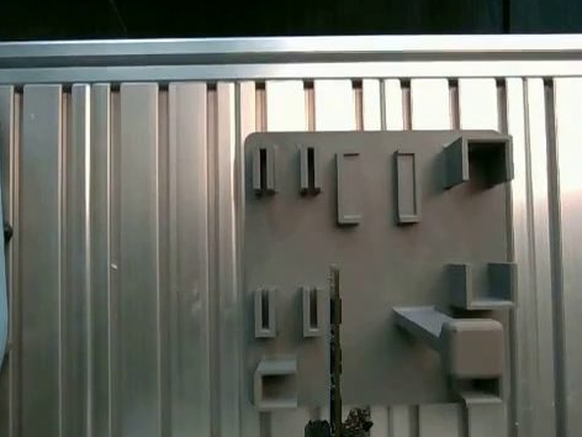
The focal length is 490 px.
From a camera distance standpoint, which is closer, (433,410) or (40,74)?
(433,410)

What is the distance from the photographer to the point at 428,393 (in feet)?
1.236

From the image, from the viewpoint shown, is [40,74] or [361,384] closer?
[361,384]

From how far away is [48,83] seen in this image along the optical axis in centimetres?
40.6

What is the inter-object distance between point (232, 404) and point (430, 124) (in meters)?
0.276

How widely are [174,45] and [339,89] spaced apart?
139 millimetres

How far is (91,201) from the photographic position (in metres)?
0.398

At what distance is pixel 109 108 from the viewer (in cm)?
40.5

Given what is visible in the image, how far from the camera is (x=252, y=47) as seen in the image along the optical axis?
0.404 metres

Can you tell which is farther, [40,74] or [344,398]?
[40,74]

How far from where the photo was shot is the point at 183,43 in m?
0.405

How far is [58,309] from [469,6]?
4.074ft

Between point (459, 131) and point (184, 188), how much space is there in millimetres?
225

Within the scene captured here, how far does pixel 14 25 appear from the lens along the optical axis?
125.5 cm

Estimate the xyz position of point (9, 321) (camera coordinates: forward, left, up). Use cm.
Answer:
(38.8, 22.4, -8.2)

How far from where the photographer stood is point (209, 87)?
0.406 meters

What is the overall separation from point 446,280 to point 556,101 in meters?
0.175

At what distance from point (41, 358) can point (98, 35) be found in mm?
1078

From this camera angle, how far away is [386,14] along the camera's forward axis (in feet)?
4.123

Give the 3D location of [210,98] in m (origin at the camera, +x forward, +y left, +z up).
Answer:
(0.406, 0.066, 0.098)

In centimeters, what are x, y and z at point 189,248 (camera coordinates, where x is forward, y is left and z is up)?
(39.2, 8.1, -2.4)
